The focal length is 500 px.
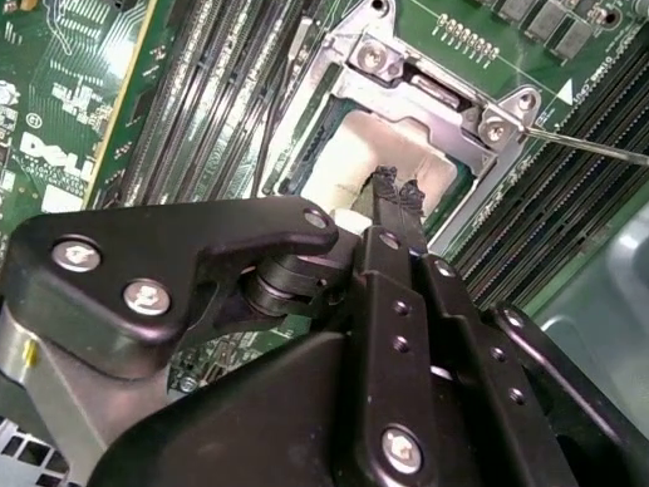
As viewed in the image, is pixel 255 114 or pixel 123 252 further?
pixel 255 114

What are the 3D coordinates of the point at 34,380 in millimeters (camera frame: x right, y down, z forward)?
(-42, 20, 73)

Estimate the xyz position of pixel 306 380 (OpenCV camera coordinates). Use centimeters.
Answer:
(-0.3, 2.1, 7.6)

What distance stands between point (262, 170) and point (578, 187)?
0.112m

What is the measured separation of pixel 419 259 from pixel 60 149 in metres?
0.132

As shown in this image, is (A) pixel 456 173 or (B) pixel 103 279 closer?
(B) pixel 103 279

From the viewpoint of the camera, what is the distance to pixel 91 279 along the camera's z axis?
6.9 cm

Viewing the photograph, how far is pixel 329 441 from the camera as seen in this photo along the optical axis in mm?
67

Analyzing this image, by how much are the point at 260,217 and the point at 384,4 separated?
84mm

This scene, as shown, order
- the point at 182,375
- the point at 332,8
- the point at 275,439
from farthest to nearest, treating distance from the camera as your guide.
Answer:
the point at 182,375 > the point at 332,8 > the point at 275,439

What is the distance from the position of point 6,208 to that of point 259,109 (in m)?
0.106

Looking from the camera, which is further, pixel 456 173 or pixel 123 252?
pixel 456 173

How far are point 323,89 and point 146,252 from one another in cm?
9.8

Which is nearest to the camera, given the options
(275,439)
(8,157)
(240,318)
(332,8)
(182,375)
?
(275,439)

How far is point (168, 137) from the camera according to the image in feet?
0.550

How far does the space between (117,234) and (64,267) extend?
0.012 meters

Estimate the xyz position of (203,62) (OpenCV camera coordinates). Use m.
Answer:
(-0.037, -0.056, 0.155)

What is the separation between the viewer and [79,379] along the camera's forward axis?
0.223 ft

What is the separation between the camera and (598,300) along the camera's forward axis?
0.180m

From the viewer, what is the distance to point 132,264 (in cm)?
7.5

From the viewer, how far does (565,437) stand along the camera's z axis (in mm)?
99

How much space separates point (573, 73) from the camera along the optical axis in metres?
0.153

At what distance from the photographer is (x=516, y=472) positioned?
6.8cm
